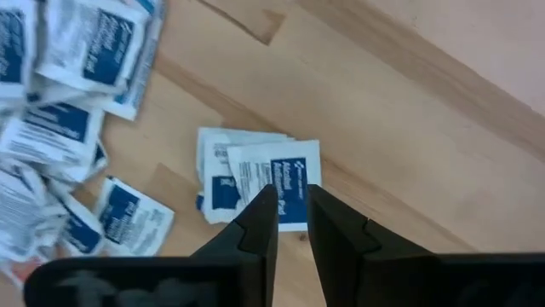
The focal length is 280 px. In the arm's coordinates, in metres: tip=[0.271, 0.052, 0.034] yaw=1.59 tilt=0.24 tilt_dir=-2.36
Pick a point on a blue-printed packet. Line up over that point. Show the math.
Blue-printed packet: pixel (272, 174)
Spot straight below the gripper: (305, 172)
Error right in the picture ≈ -0.019 m
Error up in the picture ≈ -0.002 m
Picture right, in the arm's axes = (cos(yaw), sin(yaw)) = (cos(1.59), sin(1.59)) = (-0.019, 1.000)
Picture up, in the arm's axes = (-sin(yaw), cos(yaw)) = (-1.000, -0.019)
Move = error right · picture right + error up · picture up = -0.019 · (-0.019, 1.000) + (-0.002) · (-1.000, -0.019) = (0.002, -0.019) m
New position = tip + move = (0.271, 0.052) + (0.002, -0.019) = (0.273, 0.033) m
Distance to move = √(0.002² + (-0.019)²) = 0.019 m
Lined up before the move (within 0.02 m)? 0.019 < 0.02, so yes
